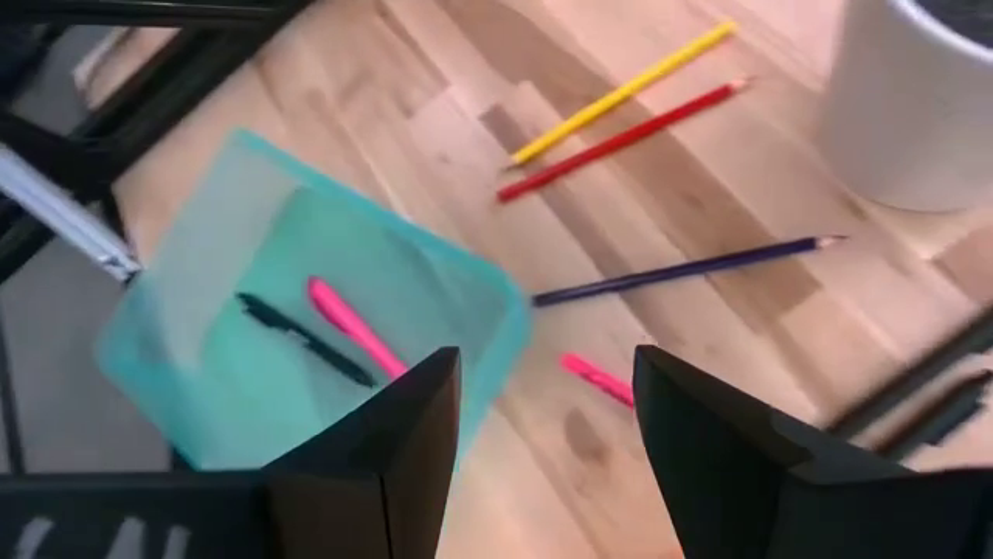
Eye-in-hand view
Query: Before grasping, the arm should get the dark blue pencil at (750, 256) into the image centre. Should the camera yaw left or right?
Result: Right.
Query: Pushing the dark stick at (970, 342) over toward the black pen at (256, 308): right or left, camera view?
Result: Left.
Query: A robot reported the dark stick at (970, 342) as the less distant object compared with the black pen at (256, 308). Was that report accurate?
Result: Yes.
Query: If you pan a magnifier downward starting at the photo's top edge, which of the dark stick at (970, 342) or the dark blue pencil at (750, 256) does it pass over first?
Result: The dark blue pencil.
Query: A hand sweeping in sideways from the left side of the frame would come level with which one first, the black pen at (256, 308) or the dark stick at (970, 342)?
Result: The black pen.
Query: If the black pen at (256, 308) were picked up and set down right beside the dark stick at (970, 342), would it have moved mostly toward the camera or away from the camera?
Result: Toward the camera.
